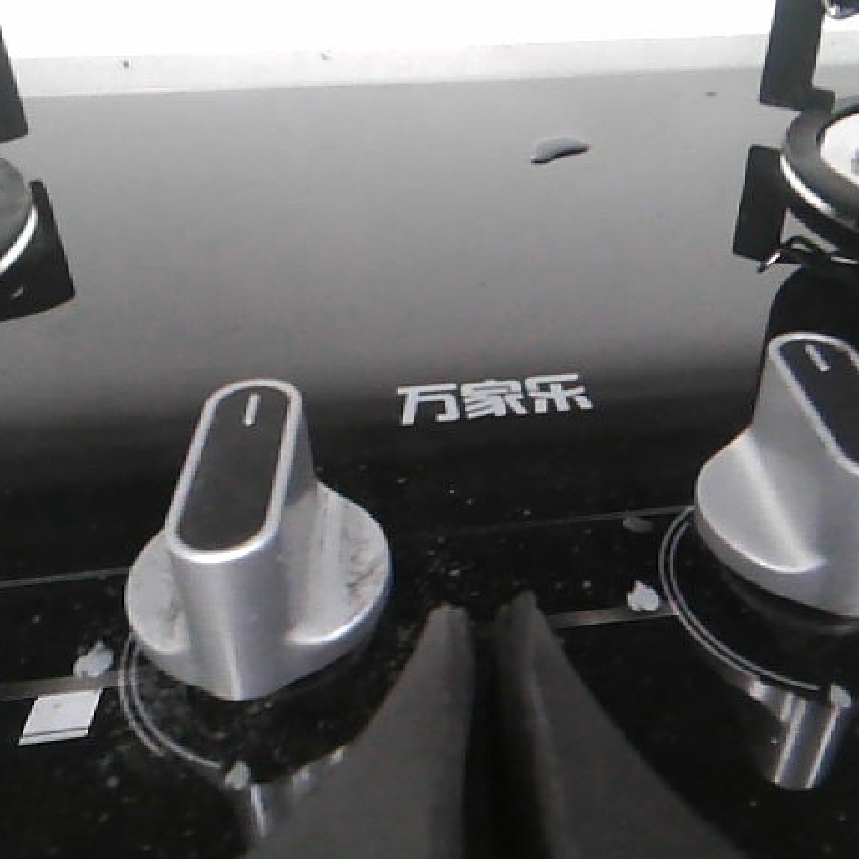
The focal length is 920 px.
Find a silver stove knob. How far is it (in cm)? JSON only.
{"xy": [263, 580], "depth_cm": 13.0}
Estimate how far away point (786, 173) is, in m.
0.352
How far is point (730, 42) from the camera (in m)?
0.541
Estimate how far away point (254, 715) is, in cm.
15.5
